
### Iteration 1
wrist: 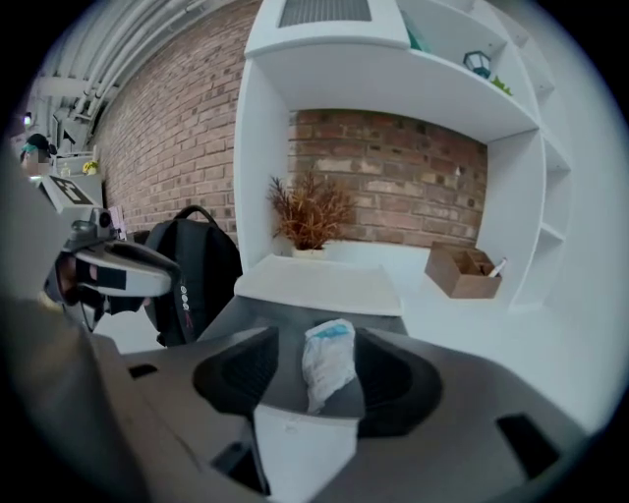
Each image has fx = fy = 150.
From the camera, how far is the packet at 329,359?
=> Roughly 141 mm.
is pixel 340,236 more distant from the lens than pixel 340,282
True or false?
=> True.
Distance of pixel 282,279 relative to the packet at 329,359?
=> Roughly 139 mm.
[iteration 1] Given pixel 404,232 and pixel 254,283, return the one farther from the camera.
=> Pixel 404,232.

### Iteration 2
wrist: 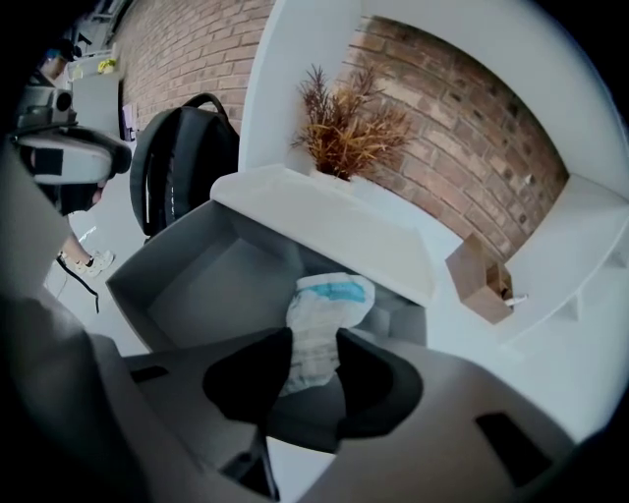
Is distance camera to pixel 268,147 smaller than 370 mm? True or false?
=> True.
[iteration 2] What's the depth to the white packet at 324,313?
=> Roughly 105 mm.
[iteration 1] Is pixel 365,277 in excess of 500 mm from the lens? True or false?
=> False.
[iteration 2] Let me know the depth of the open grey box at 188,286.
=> Roughly 119 mm.
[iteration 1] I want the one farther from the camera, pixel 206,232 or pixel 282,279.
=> Pixel 206,232.
